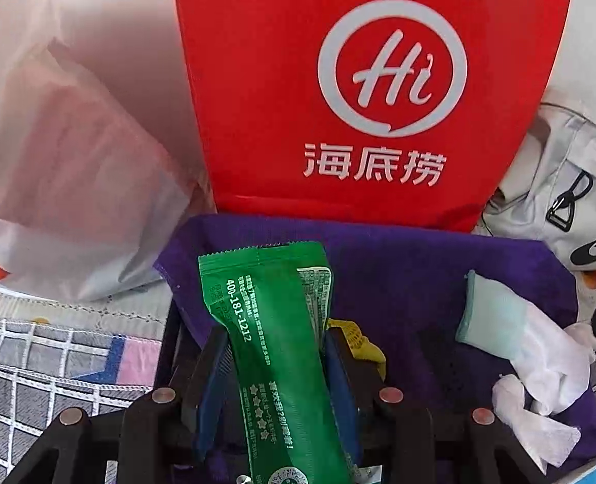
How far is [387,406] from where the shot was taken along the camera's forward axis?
2.87 inches

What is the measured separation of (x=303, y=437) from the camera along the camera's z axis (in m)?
0.101

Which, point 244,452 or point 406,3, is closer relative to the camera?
point 406,3

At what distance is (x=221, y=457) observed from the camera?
15.6cm

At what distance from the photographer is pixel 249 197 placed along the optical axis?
22.8 cm

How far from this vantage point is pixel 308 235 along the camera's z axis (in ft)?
0.766

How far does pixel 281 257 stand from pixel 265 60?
10.3 cm

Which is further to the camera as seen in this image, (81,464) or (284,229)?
(284,229)

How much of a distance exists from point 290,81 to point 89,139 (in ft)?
0.383

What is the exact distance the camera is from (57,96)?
0.115 m

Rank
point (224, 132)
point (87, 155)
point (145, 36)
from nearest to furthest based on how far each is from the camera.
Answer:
point (87, 155) → point (224, 132) → point (145, 36)

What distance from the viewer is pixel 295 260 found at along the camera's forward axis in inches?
5.17

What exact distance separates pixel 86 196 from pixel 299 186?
0.457 feet

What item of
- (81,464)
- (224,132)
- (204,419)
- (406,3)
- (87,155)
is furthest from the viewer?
(224,132)

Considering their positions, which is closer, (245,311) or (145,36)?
(245,311)

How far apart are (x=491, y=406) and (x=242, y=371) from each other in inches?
7.72

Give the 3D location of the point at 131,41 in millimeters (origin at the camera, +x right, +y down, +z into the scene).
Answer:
(-142, -179, 207)

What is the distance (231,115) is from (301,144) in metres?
0.047

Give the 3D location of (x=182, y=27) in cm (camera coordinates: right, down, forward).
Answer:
(-5.7, -11.2, 12.7)

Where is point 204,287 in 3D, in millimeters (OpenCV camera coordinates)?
(-38, 19, 125)

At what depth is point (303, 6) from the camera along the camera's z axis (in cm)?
12.0

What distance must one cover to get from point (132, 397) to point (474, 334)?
10.16 inches

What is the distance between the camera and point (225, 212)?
0.241 m
